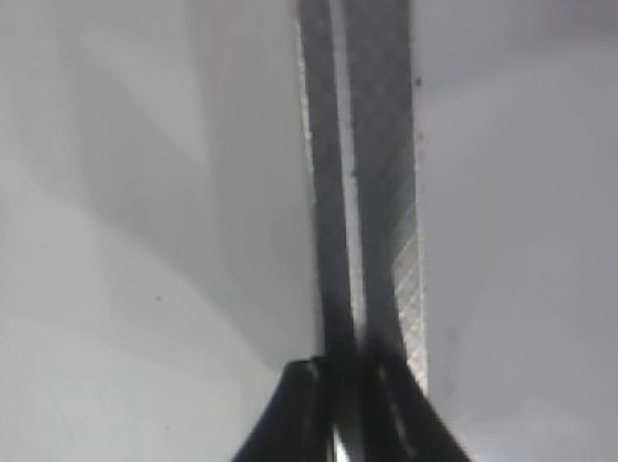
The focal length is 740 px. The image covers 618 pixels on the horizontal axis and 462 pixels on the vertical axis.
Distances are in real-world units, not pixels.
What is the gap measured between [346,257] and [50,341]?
0.051 meters

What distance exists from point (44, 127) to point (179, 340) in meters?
0.040

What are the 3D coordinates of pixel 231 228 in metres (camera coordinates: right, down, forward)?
(-0.012, 0.000, 0.118)

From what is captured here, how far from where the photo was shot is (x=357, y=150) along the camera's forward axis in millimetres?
112

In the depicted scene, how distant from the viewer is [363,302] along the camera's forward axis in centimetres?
11.9

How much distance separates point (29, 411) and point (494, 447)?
0.080 metres

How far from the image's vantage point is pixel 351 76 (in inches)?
4.27

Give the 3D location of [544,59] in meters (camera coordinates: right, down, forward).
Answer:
(0.035, -0.025, 0.108)

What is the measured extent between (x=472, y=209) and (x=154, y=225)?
0.050m

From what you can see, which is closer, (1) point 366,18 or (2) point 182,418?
(1) point 366,18

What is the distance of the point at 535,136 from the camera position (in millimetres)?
112

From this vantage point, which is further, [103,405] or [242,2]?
[103,405]

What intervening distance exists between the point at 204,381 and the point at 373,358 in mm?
30

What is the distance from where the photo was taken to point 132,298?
12.2cm

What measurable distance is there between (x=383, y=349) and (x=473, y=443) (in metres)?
0.026

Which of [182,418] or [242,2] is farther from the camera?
[182,418]

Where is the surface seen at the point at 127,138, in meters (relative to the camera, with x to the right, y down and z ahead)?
(-0.027, -0.014, 0.113)

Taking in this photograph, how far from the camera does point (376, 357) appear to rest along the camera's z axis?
0.118 m

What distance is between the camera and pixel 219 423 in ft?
0.426

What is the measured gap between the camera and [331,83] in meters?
0.109

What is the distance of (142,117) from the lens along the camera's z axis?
11.2 cm
